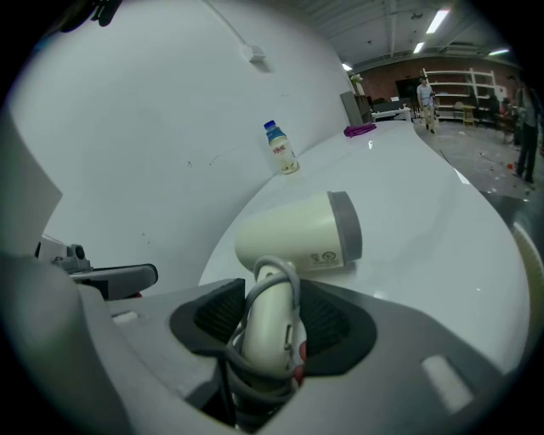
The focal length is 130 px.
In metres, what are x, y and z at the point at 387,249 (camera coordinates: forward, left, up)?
(0.123, -0.138, -0.040)

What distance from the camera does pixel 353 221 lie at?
89 millimetres

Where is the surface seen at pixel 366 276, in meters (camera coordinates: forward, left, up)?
(0.114, -0.101, -0.065)

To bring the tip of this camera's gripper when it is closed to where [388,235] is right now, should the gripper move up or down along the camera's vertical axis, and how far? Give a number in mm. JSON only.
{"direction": "up", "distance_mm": 28}

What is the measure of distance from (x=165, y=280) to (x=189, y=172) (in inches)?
14.17

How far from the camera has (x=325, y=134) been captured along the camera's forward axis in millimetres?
787

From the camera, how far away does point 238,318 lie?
81 mm

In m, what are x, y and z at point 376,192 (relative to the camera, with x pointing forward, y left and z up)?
(0.195, -0.189, 0.044)

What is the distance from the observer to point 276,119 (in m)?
0.519

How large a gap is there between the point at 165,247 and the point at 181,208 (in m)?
0.132

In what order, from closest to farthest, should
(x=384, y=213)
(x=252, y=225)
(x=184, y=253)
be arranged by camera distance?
(x=252, y=225)
(x=384, y=213)
(x=184, y=253)

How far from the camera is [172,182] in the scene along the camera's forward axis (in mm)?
318

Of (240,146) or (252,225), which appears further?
(240,146)

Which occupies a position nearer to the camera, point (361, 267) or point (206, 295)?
point (206, 295)

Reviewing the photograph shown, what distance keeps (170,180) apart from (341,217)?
0.434 meters

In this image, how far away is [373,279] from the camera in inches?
4.25

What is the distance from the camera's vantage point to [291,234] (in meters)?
0.097

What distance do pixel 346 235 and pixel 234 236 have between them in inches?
10.80

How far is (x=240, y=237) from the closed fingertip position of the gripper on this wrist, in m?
0.043

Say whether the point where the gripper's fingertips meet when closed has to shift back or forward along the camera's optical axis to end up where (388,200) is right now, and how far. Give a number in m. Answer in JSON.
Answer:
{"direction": "forward", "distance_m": 0.063}

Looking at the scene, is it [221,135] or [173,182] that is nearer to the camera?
[173,182]

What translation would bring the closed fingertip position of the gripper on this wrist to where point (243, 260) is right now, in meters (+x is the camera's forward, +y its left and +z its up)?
(0.010, 0.021, 0.011)

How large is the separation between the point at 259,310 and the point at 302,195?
27.1 centimetres

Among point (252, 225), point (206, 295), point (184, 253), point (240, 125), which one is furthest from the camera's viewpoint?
point (240, 125)

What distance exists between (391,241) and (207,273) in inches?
12.96

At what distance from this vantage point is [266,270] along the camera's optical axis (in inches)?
3.93

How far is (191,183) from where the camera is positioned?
355 mm
